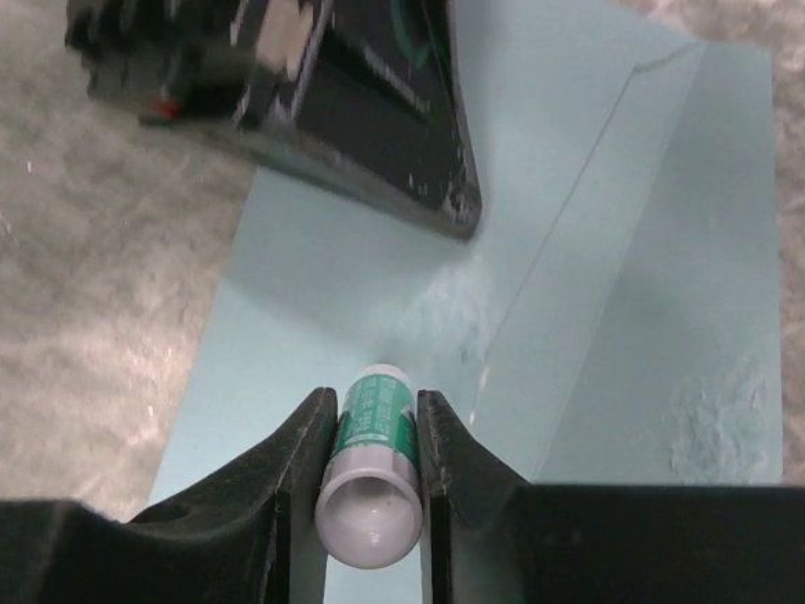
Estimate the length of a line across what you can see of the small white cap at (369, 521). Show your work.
Real span: about 2.2 cm
Edges: (369, 446), (369, 568)
Span in the image = 568 - 446 = 122 px
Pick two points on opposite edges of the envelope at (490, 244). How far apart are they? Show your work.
Real span: about 15.6 cm
Edges: (230, 253), (778, 236)
Span in the image = sqrt((778 - 230)^2 + (253 - 236)^2) = 548 px
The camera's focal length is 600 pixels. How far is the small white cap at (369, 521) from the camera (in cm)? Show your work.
Distance = focal length * real span / span in the image = 600 * 2.2 / 122 = 10.8 cm
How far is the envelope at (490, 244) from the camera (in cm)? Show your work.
Distance = focal length * real span / span in the image = 600 * 15.6 / 548 = 17.1 cm
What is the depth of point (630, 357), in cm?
17.7
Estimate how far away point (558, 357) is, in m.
0.18
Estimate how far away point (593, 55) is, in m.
0.17
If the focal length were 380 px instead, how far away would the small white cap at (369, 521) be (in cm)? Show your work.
Distance = focal length * real span / span in the image = 380 * 2.2 / 122 = 6.9 cm
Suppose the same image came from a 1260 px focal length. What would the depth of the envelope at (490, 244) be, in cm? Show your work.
Distance = focal length * real span / span in the image = 1260 * 15.6 / 548 = 35.9 cm
